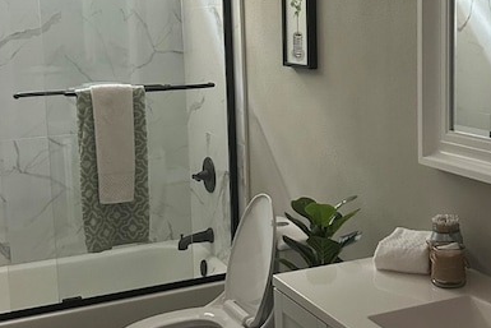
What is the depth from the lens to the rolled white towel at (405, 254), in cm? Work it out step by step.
Opposite edges: (374, 251), (429, 251)
Actual size across the view ≈ 14.6 cm
Apparent size = 429 − 374 = 55 px
Focal length ≈ 840 px
Depth = focal length × actual size ÷ apparent size = 840 × 14.6 ÷ 55 = 223.0 cm
